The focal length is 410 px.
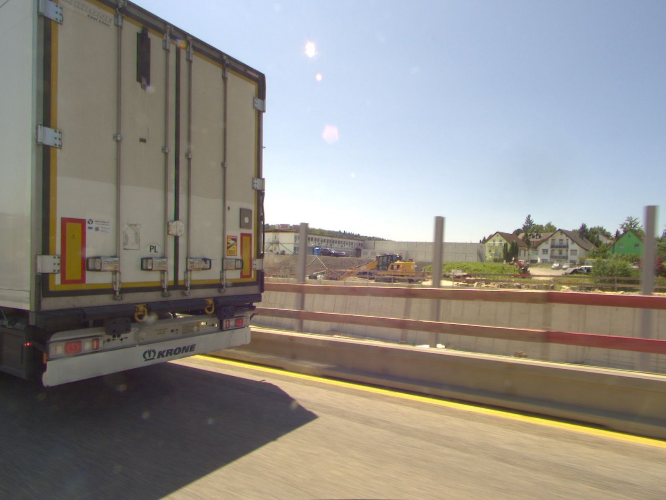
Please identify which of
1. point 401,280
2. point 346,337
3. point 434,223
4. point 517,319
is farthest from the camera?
point 401,280

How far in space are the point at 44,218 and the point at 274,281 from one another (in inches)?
97.3

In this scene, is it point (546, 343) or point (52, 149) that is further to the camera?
point (546, 343)

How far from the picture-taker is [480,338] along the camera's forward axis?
30.8 meters

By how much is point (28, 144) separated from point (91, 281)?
4.20ft

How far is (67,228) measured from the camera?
131 inches

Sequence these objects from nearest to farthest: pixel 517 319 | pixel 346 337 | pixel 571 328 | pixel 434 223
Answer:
pixel 434 223, pixel 571 328, pixel 517 319, pixel 346 337

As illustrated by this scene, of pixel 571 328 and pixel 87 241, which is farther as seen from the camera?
pixel 571 328

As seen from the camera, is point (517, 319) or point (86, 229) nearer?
point (86, 229)

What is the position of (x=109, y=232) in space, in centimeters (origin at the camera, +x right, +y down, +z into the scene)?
(-188, -14, 355)

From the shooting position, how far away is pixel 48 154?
3426 millimetres

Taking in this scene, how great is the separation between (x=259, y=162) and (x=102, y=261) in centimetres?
220

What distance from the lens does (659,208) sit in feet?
28.3

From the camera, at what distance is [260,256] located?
5.11 meters

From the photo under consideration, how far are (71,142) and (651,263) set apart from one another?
34.8 ft

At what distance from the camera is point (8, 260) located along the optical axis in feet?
12.5

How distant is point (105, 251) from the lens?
139 inches

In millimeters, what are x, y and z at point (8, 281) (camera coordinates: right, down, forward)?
(-2892, 273, 3819)

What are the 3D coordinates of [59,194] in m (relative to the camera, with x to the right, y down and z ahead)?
(-2.09, -0.41, 3.26)

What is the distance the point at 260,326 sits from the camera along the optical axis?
527 centimetres

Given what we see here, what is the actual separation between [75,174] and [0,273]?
4.68 feet

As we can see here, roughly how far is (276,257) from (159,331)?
1781mm

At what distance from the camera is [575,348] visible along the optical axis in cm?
2713
